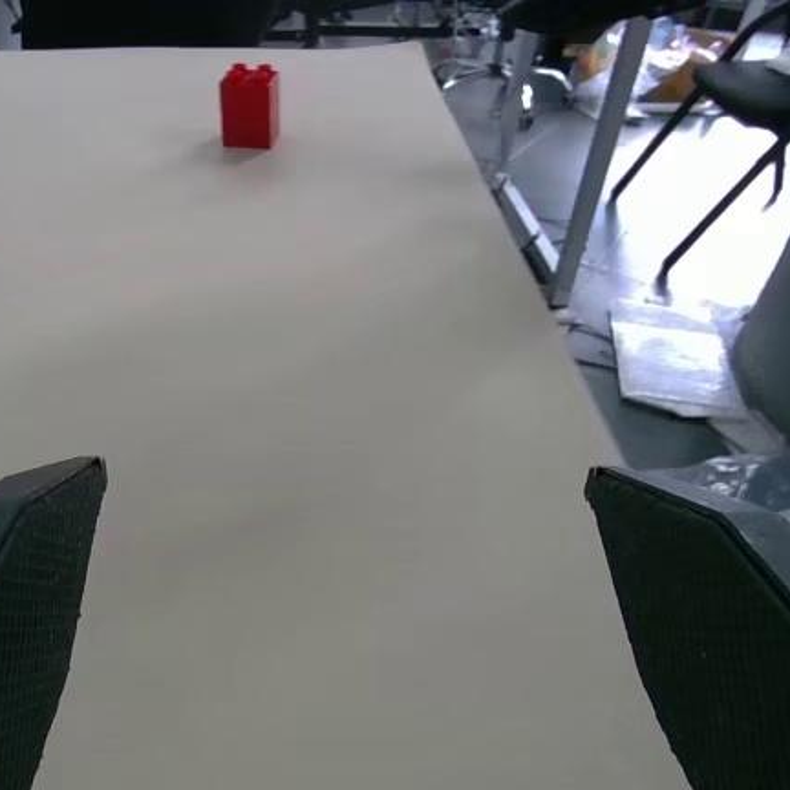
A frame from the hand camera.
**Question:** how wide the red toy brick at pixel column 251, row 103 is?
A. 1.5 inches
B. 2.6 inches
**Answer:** A

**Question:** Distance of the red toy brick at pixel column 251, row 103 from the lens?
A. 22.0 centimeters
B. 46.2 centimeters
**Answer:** B

